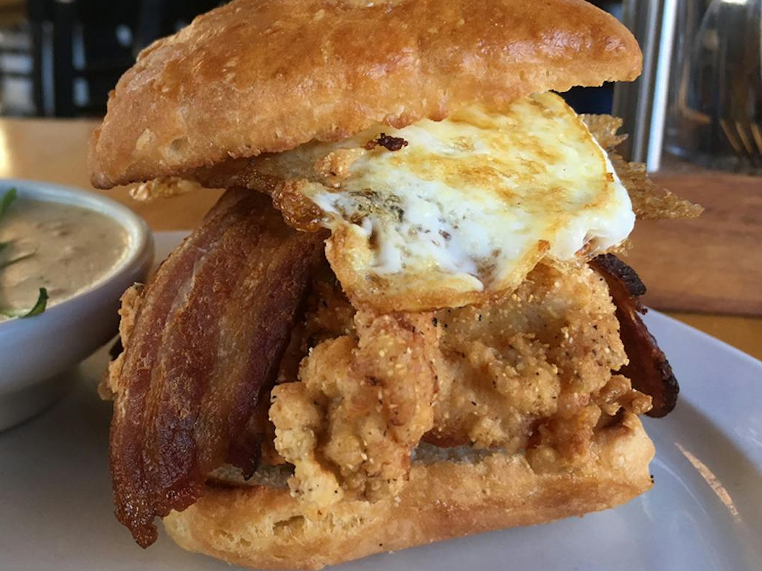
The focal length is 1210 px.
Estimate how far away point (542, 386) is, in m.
0.23
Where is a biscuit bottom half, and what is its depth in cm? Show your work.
Pixel: (416, 508)
Edge pixels: (177, 542), (647, 466)
Apparent span = √((647 − 177)² + (542 − 466)²) = 476 px
Actual span ≈ 9.5 cm
Distance = focal length × actual span ÷ apparent span = 1210 × 9.5 ÷ 476 = 24.1 cm
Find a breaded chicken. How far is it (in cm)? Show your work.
Pixel: (452, 386)
Edge pixels: (276, 429), (620, 342)
Apparent span = √((620 − 276)² + (429 − 342)²) = 355 px
Actual span ≈ 6.8 cm
Distance = focal length × actual span ÷ apparent span = 1210 × 6.8 ÷ 355 = 23.2 cm
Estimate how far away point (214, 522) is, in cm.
23.6
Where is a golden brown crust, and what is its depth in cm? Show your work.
Pixel: (354, 62)
Edge pixels: (106, 116), (610, 15)
Apparent span = √((610 − 106)² + (116 − 15)²) = 514 px
Actual span ≈ 9.8 cm
Distance = focal length × actual span ÷ apparent span = 1210 × 9.8 ÷ 514 = 23.1 cm
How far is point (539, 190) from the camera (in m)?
0.23
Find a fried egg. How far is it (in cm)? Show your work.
Pixel: (463, 203)
Edge pixels: (318, 222), (620, 184)
Apparent span = √((620 − 318)² + (222 − 184)²) = 304 px
Actual span ≈ 5.7 cm
Distance = focal length × actual span ÷ apparent span = 1210 × 5.7 ÷ 304 = 22.7 cm
